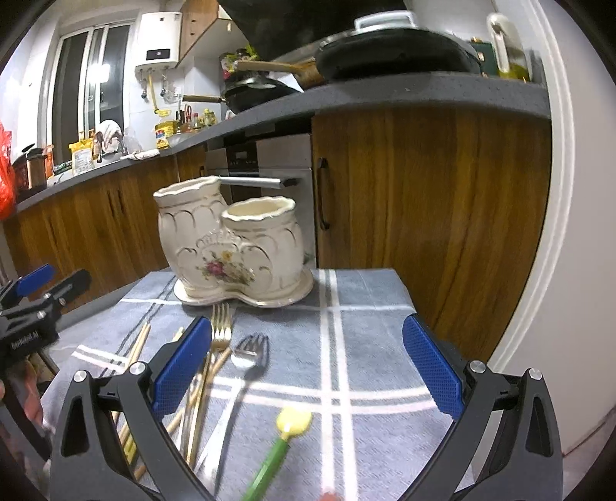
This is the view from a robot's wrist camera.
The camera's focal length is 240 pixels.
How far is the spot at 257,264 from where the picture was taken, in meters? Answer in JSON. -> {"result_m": 0.238}
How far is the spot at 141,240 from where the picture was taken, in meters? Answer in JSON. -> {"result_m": 1.136}
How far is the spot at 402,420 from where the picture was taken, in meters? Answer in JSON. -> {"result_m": 0.139}
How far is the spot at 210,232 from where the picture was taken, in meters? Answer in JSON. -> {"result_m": 0.240}
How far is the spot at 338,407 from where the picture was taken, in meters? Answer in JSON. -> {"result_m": 0.160}
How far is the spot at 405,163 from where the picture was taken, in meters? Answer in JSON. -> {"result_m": 0.339}
